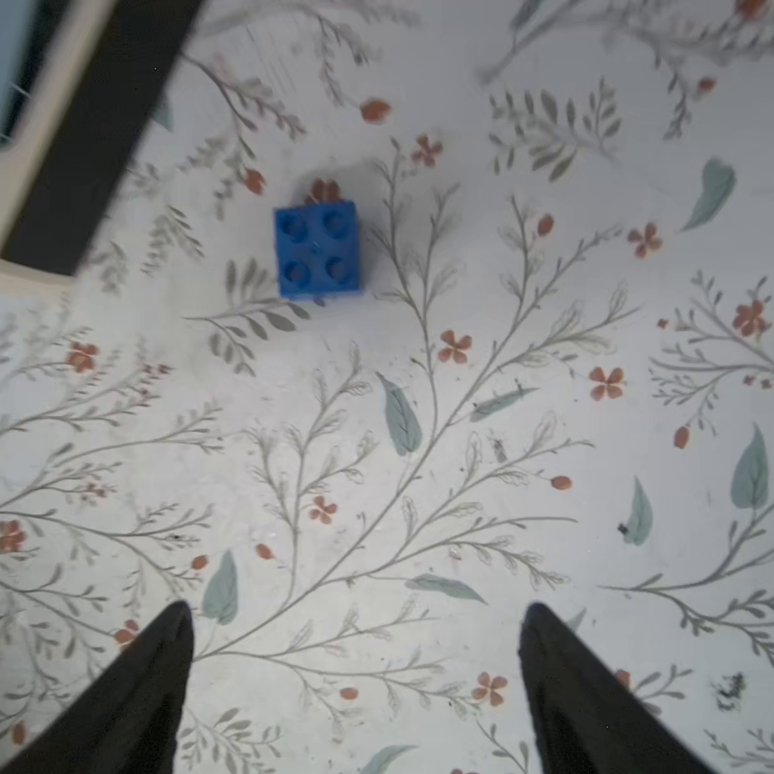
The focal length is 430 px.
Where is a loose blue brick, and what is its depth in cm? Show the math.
Location: (317, 249)
Edge pixels: (276, 253), (358, 246)
Size in pixels = sqrt((358 - 276)**2 + (253 - 246)**2) = 82 px
Actual size ~ 3.1 cm
Depth = focal length * actual size / size in pixels = 430 * 3.1 / 82 = 16.3 cm
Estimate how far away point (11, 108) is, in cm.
15.8
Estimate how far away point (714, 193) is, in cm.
17.0
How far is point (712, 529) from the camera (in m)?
0.178
